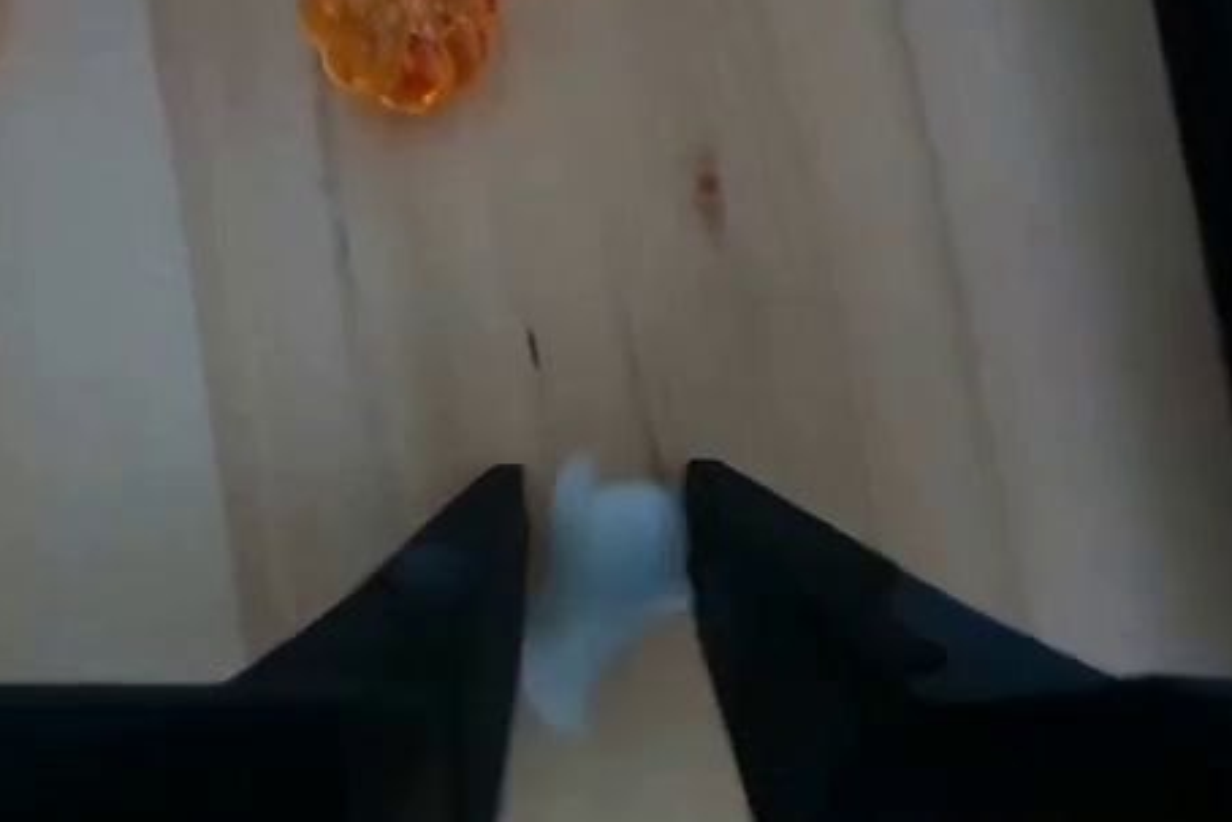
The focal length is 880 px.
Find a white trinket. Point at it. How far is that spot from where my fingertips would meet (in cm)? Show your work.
Where the fingertips would meet: pixel (604, 501), depth ≈ 10.9 cm
White trinket: pixel (598, 568), depth ≈ 9.7 cm
Forward = object depth − fingertip depth = 9.7 − 10.9 = -1.2 cm
Right of the fingertips ≈ -0.2 cm
Down from the fingertips ≈ 0.5 cm
Total distance = √(forward² + right² + down²) = √((-1.2)² + (-0.2)² + 0.5²) = 1.3 cm
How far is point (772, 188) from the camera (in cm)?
10.1
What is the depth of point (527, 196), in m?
0.099
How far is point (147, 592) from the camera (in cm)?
9.7
